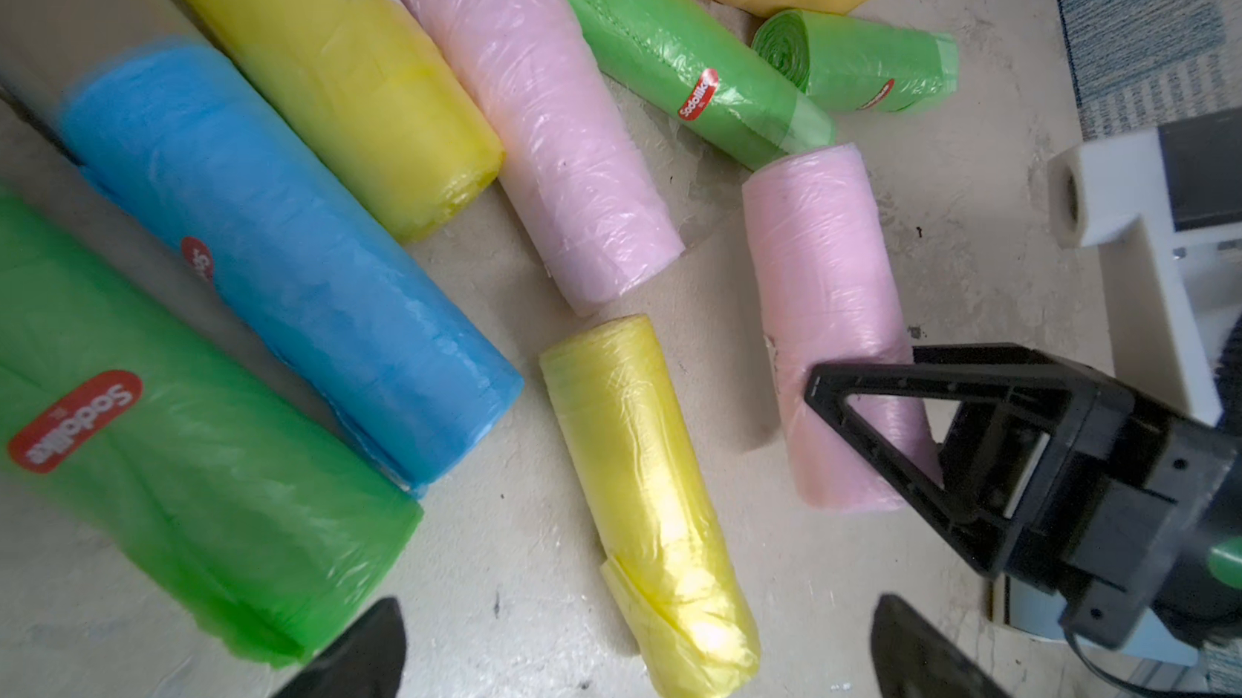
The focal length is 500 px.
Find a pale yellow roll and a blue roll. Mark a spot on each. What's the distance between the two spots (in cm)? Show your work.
Pale yellow roll: pixel (667, 571), depth ≈ 17.1 cm
Blue roll: pixel (182, 144), depth ≈ 11.8 cm
Offset in the image plane ≈ 16.7 cm
Depth offset = 17.1 - 11.8 = 5.3 cm
Distance = √(offset in the image plane² + depth offset²) = √(16.7² + 5.3²) = 17.5 cm
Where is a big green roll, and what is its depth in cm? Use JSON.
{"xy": [97, 400], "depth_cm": 10.6}
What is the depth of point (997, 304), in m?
0.380
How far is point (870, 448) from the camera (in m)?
0.189
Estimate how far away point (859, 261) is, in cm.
19.8
